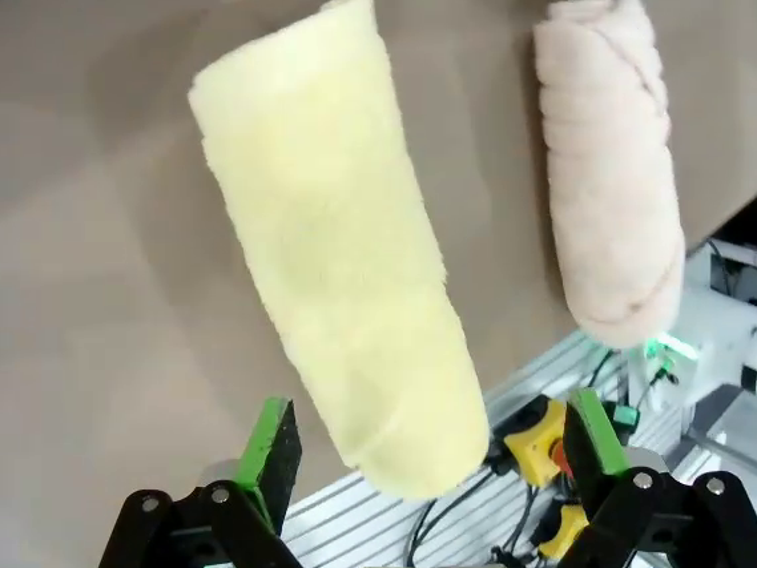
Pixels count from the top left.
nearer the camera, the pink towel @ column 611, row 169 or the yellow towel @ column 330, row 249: the yellow towel
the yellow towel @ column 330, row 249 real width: 7.6 centimeters
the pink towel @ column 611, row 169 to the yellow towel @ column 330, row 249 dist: 16.6 centimeters
